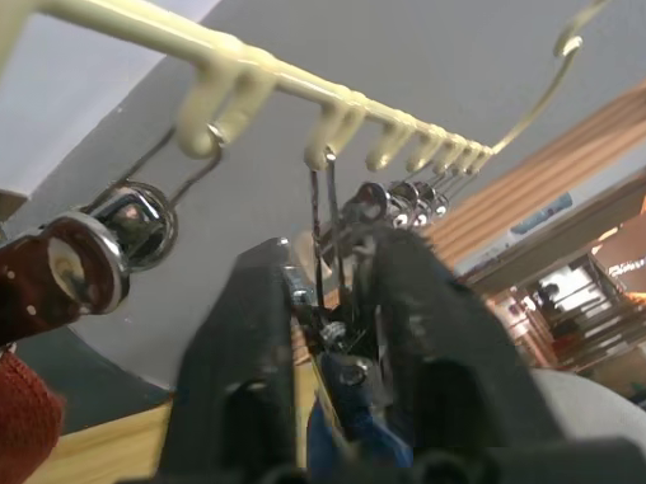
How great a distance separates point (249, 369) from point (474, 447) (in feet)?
0.104

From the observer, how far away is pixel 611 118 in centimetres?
41.4

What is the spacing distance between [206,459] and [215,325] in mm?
21

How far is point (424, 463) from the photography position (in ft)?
0.187

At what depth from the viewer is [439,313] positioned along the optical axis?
78 mm

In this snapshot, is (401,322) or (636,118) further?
(636,118)

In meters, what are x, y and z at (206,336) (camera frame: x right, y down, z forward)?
(-0.018, 0.015, 0.079)

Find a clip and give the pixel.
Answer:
[333,250]

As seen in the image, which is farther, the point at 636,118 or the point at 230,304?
the point at 636,118

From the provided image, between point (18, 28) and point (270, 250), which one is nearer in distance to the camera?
point (18, 28)

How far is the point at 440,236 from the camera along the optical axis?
46.4 cm

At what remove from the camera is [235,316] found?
0.260ft

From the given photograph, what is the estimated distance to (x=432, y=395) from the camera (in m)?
0.071

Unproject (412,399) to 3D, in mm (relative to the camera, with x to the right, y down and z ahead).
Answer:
(13, 22, 72)

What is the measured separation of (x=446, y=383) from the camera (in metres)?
0.070

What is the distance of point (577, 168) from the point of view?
1.404 feet

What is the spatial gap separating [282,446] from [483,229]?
0.413 meters
